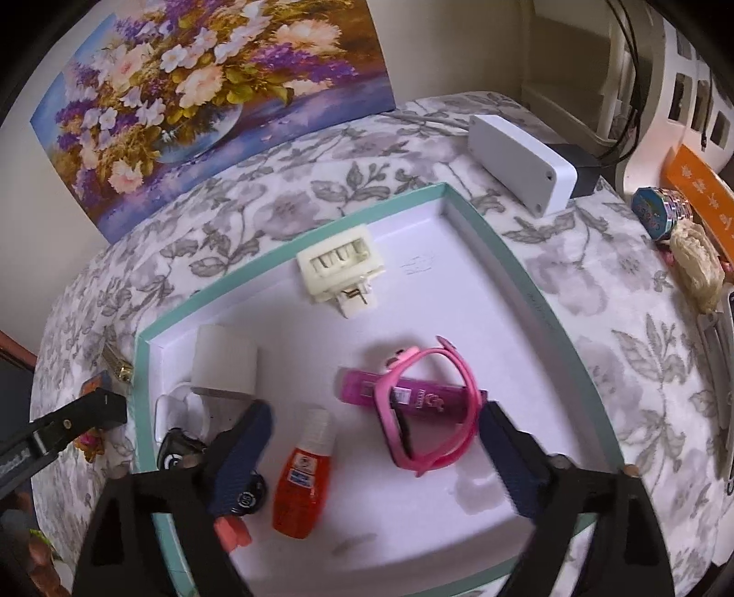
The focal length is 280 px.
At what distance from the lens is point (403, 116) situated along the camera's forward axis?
0.963ft

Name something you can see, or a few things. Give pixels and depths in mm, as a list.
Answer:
- tray (528, 285): 141 mm
- charger (225, 368): 156 mm
- watch (427, 409): 137 mm

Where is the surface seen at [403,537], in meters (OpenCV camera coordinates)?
(0.017, 0.115, 0.119)

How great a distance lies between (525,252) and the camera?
0.178m

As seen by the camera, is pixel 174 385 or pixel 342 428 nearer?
pixel 342 428

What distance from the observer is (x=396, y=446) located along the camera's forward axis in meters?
0.121

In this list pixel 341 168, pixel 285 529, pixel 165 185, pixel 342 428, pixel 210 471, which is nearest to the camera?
pixel 210 471

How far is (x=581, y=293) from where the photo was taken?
6.15 inches

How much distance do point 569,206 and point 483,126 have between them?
0.104 meters

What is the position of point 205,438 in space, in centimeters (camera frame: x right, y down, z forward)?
(-10.8, 7.5, 14.9)

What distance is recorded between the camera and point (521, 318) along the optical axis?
15.4 centimetres

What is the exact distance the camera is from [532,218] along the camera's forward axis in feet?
0.621

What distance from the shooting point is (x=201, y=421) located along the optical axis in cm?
17.0

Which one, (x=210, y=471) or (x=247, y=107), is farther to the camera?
(x=247, y=107)

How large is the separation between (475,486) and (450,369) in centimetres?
6.8

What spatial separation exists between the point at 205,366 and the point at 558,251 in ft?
0.852

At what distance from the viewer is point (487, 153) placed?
20.7cm

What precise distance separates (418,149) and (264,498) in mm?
328
